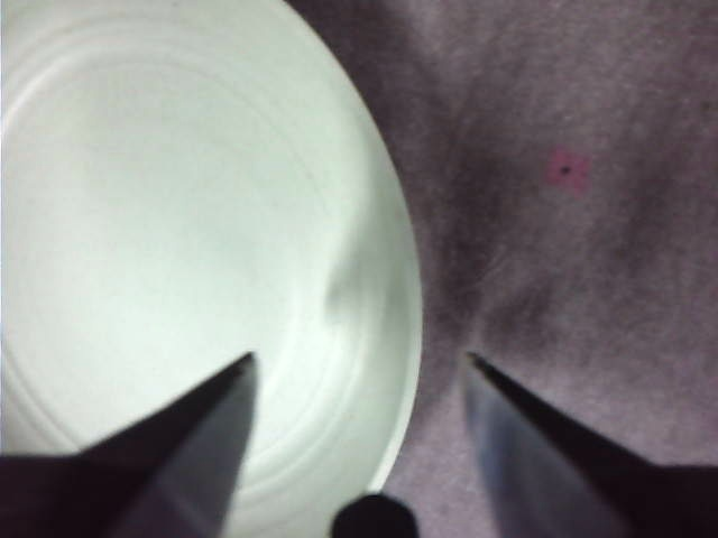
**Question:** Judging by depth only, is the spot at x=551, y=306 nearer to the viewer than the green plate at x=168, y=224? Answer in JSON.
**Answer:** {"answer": true}

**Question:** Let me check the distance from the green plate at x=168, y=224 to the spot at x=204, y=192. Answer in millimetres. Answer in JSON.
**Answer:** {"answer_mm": 18}

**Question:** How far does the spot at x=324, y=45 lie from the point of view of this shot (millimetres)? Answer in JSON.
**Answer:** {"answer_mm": 143}

